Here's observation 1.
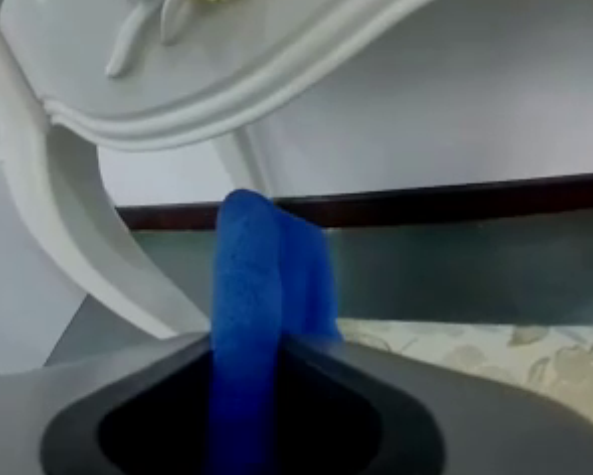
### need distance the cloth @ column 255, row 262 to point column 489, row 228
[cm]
71.6

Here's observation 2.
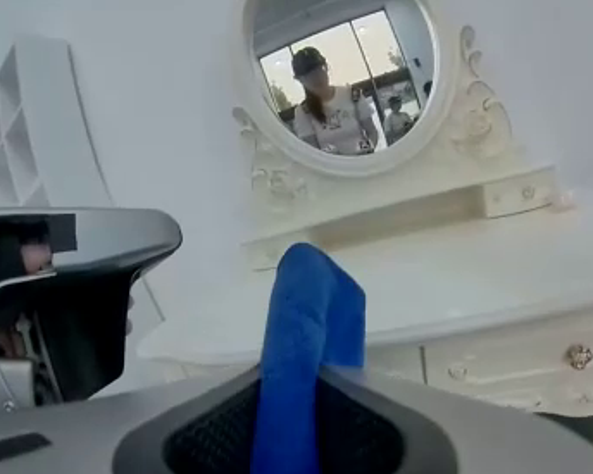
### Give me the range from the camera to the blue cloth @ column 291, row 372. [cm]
9.5

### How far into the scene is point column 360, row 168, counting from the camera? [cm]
60.4

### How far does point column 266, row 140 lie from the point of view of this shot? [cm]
64.2

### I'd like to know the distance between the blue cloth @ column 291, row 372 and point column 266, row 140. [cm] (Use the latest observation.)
63.0

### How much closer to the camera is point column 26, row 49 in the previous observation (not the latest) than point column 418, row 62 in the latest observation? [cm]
42.8

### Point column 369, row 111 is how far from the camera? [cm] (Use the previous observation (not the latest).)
54.8

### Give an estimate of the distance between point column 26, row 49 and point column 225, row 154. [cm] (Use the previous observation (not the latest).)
43.8

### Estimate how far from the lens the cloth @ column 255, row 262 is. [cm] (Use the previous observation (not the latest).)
11.1

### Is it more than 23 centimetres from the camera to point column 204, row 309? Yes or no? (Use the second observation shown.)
yes

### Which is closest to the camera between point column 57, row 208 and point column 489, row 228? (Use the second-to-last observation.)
point column 57, row 208

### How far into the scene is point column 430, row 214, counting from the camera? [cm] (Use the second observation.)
53.9

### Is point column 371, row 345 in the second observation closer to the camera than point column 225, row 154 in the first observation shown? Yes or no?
yes

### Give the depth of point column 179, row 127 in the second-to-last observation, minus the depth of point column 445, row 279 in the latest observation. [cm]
-23.3

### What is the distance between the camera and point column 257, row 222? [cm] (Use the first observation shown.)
11.8

